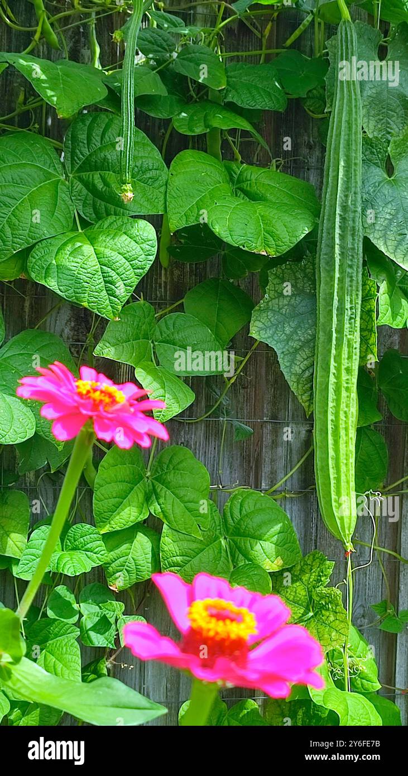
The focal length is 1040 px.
Let me know whether the long hanging gourd at (337, 298) exceeds 0.07 m in width.
No
How much is the width of the green flower stem at (60, 515)?
Around 0.005 m
Which object is physically larger, the long hanging gourd at (337, 298) or the yellow flower center at (221, 620)?
The long hanging gourd
I want to know how far the yellow flower center at (221, 620) is from the camera.
Around 0.377 m
What size is the pink zinnia flower at (229, 636) along its longest edge?
Around 0.069 m
